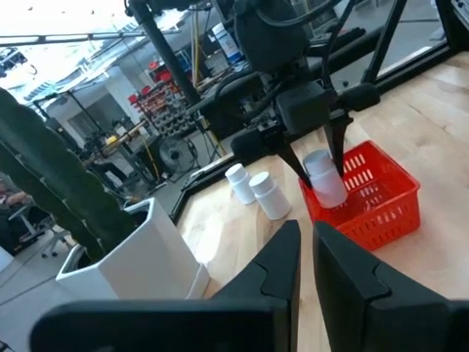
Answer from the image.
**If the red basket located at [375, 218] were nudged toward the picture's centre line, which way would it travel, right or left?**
Left.

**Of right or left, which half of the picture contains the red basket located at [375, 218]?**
Right.

